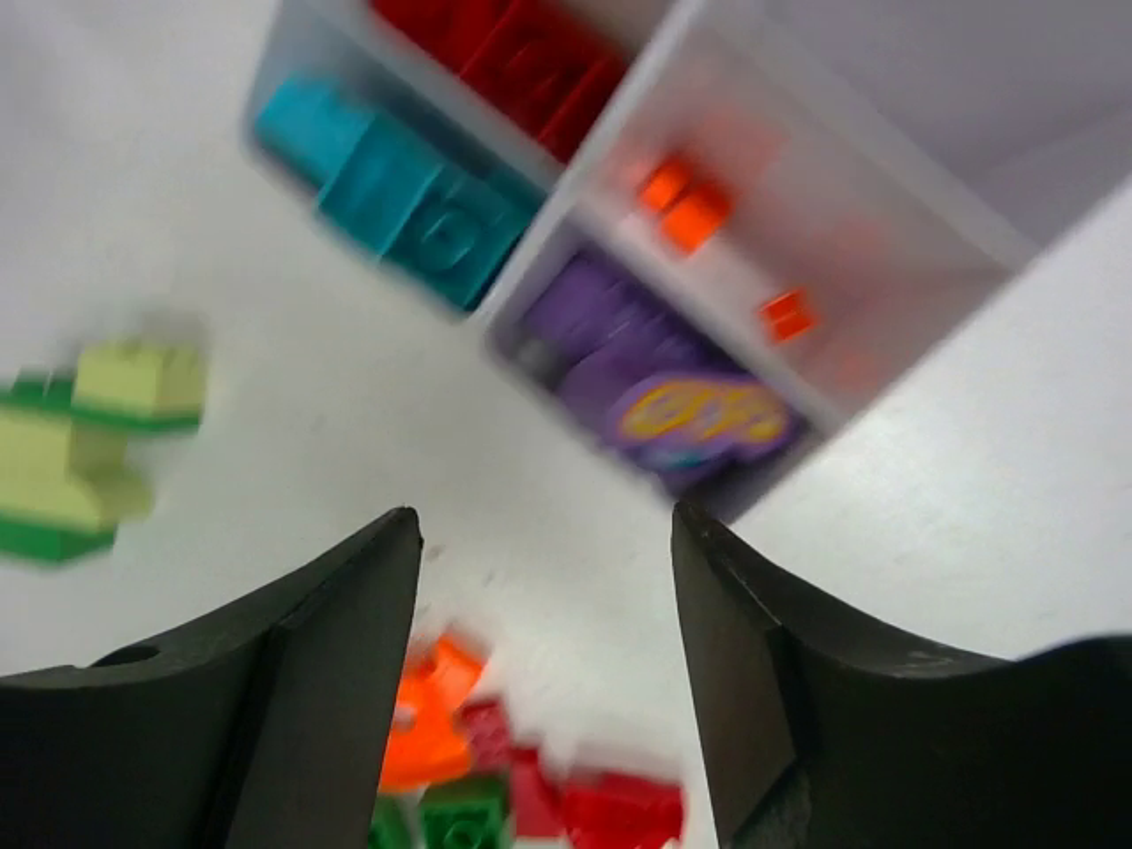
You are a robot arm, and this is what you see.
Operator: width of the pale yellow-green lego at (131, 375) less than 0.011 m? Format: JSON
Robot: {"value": false}
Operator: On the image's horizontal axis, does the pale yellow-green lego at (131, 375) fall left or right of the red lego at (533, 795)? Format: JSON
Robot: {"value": "left"}
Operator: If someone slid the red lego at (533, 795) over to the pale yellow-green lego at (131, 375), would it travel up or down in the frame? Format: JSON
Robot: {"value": "up"}
